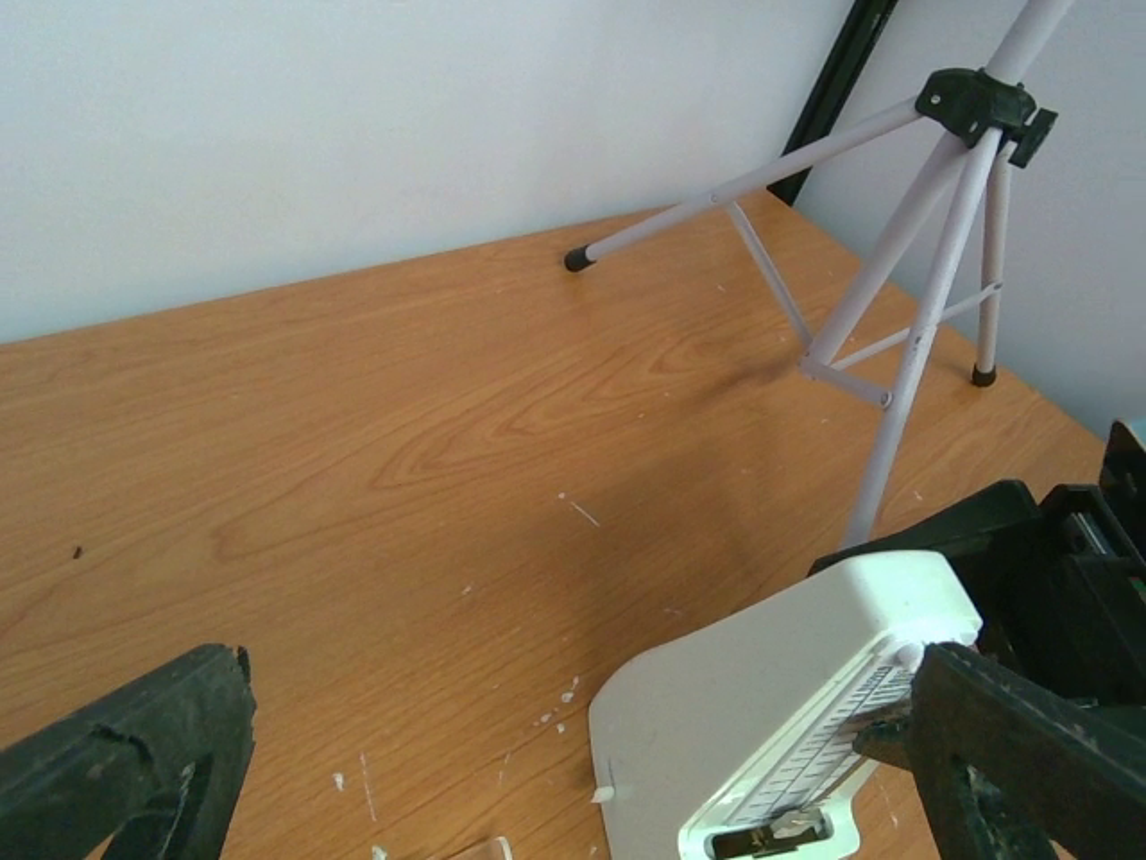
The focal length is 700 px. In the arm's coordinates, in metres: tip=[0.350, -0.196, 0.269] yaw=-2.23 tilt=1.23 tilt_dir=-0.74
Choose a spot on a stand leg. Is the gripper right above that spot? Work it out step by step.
Stand leg: pixel (976, 165)
Where the gripper would land: below the picture
Offset right in the picture ≈ 0.224 m
Offset up in the picture ≈ 0.323 m
Picture right, in the arm's axes = (cos(yaw), sin(yaw)) = (cos(-2.23), sin(-2.23)) = (-0.612, -0.790)
Picture up, in the arm's axes = (-sin(yaw), cos(yaw)) = (0.790, -0.612)
Move = offset right × picture right + offset up × picture up = 0.224 × (-0.612, -0.790) + 0.323 × (0.790, -0.612) = (0.118, -0.375) m
New position = tip + move = (0.350, -0.196) + (0.118, -0.375) = (0.468, -0.571) m
Length of the move = √(0.118² + (-0.375)²) = 0.393 m
Lined up (within 0.02 m)? 0.393 ≥ 0.02, so no
